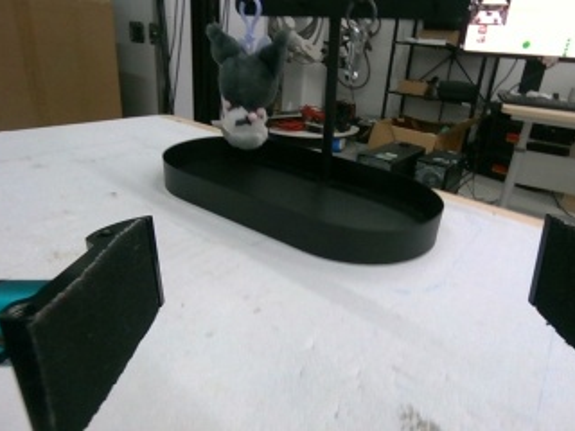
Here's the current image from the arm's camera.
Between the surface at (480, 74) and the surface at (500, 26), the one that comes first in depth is the surface at (500, 26).
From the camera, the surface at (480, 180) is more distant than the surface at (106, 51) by 0.77 metres.
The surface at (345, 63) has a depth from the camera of 2.94 metres.
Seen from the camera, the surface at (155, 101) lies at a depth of 2.28 metres.
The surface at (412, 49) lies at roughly 3.19 metres from the camera.
